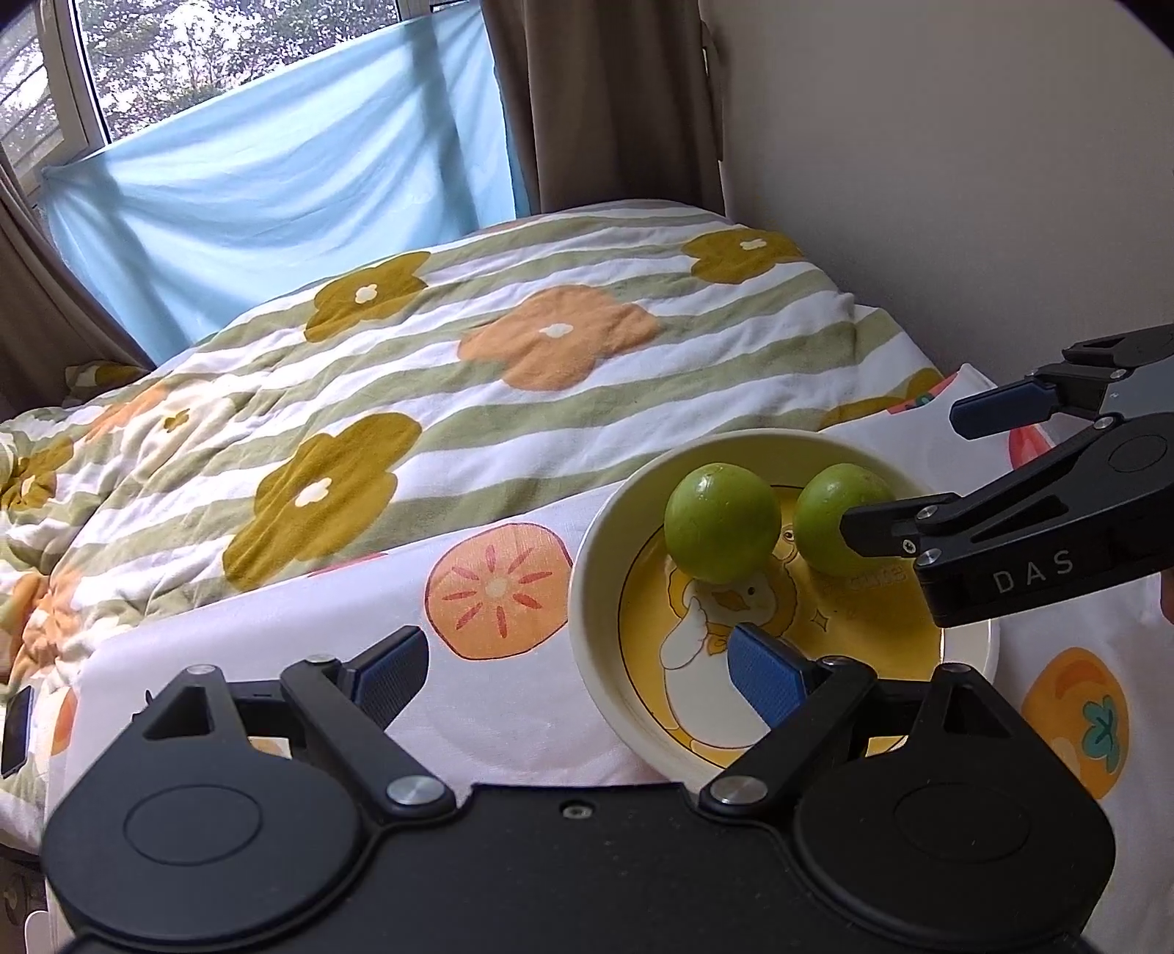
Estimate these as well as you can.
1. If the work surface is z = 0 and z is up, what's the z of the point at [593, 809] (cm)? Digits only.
16.3
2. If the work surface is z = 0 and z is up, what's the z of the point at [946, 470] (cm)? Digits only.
0.0
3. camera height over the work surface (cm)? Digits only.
23.4
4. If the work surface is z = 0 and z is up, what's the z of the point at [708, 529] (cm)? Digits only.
4.4
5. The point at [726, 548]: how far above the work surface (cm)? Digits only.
3.7
